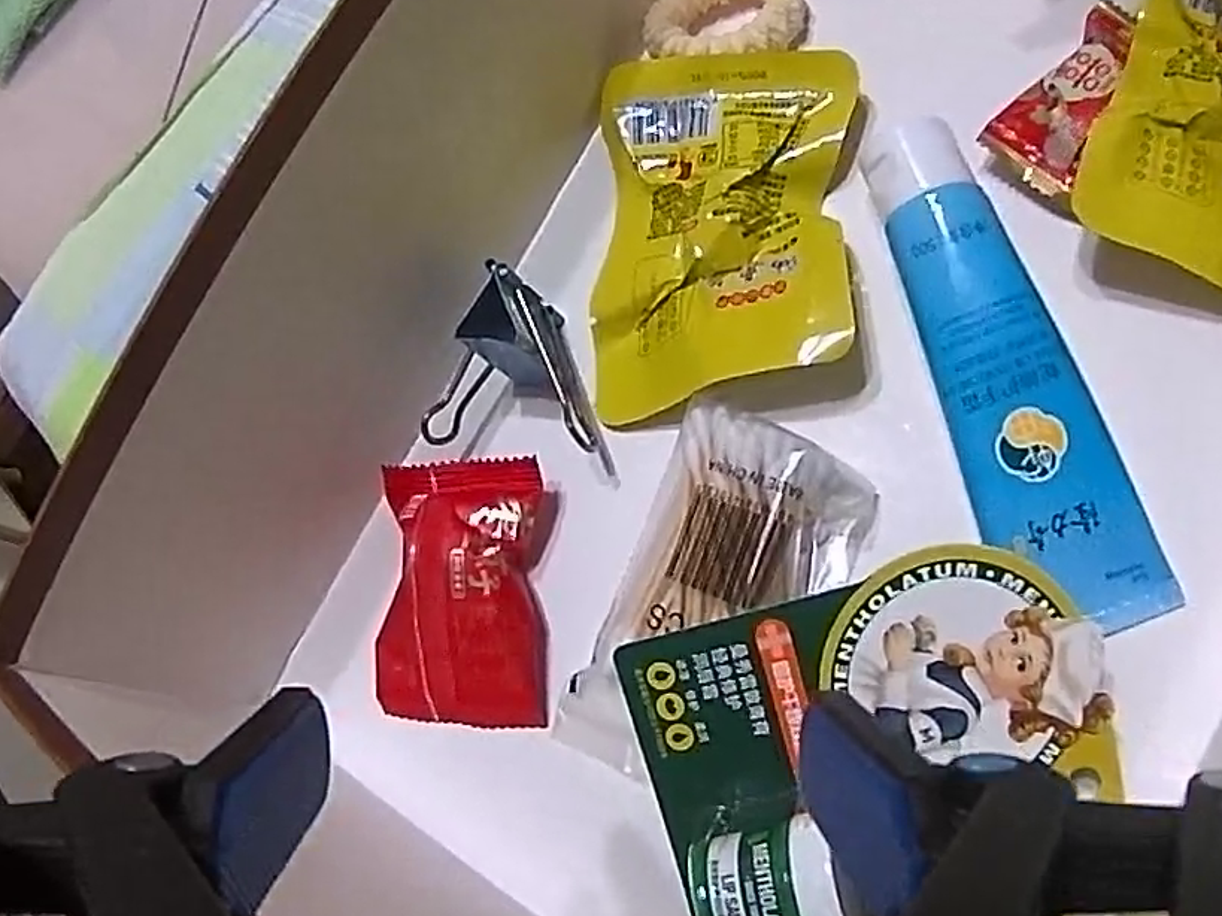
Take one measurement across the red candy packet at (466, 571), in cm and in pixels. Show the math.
Real size ≈ 7.5 cm
Endpoints: (460, 725), (472, 459)
Apparent size = √((472 − 460)² + (725 − 459)²) = 266 px
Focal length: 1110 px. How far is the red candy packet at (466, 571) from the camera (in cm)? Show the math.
Depth = focal length × real size ÷ apparent size = 1110 × 7.5 ÷ 266 = 31.3 cm
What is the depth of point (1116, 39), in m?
0.275
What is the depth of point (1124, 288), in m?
0.268
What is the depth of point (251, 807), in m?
0.113
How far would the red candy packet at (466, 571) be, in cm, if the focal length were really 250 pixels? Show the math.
Depth = focal length × real size ÷ apparent size = 250 × 7.5 ÷ 266 = 7.0 cm
